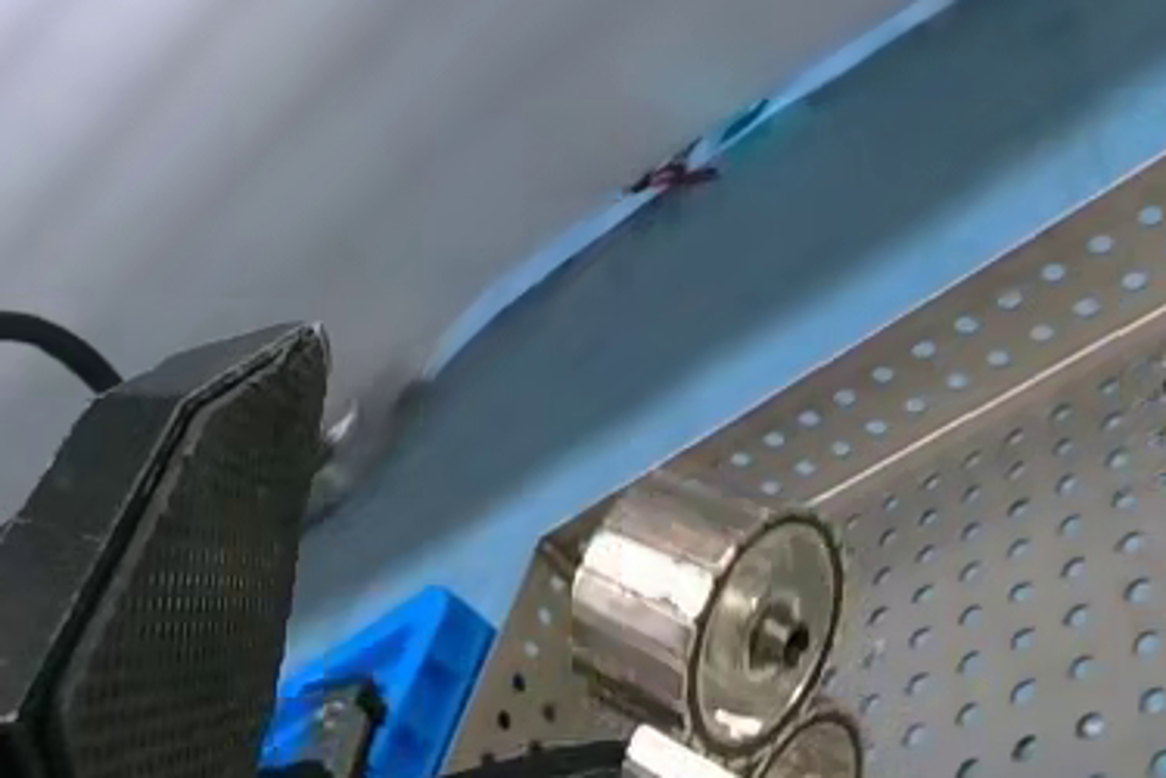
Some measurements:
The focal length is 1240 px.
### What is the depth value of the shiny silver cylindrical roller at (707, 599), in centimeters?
15.7cm.

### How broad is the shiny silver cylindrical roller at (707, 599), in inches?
1.5in.

